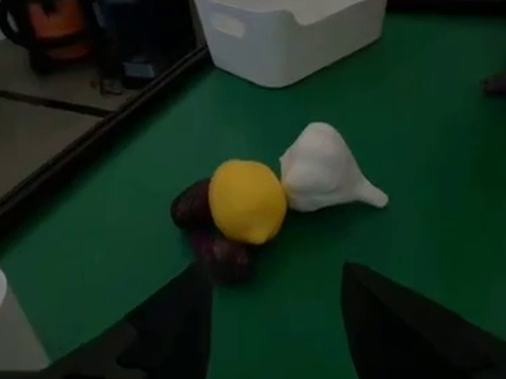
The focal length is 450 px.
If the garlic bulb at pixel 327,175 slid steadily rightward across the picture while the yellow citrus at pixel 248,201 stayed put, would their side-to-side gap shrink at first?
Answer: no
From the camera's view, is it untrue that the yellow citrus at pixel 248,201 is not to the right of the garlic bulb at pixel 327,175?
Answer: no
